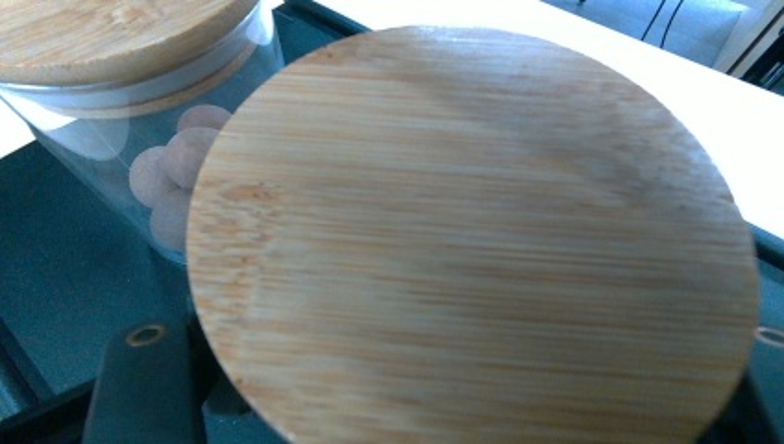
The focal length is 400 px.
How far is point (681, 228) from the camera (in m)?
0.043
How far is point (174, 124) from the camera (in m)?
0.087
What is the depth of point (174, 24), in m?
0.073
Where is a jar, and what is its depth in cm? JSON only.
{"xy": [132, 73], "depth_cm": 7.2}
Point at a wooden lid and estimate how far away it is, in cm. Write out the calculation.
Position in the image: (472, 271)
Opposite edges: (189, 234), (747, 234)
Size in the image = 747 - 189 = 558 px
True size ≈ 6.0 cm
Depth = focal length · true size / size in the image = 400 · 6.0 / 558 = 4.3 cm
